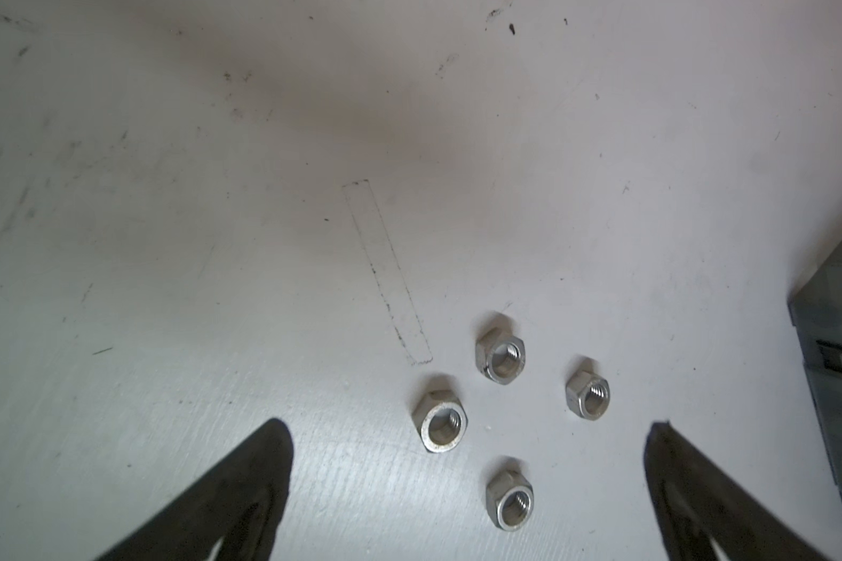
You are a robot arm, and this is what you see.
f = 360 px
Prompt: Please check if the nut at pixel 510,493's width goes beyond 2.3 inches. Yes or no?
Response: No

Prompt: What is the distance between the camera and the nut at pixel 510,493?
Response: 7.6 inches

